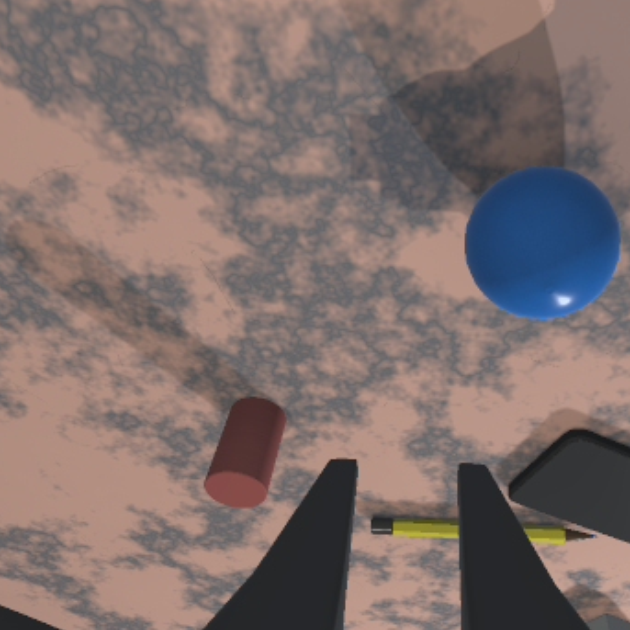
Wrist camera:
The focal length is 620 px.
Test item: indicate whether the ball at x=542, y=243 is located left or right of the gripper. right
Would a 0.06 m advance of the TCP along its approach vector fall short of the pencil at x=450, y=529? Yep
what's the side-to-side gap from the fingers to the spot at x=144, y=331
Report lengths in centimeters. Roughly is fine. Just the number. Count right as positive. -14
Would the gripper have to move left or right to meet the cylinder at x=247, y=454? left
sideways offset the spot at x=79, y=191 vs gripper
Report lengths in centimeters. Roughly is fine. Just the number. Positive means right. -14
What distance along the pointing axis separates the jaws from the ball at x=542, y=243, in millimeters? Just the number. 84
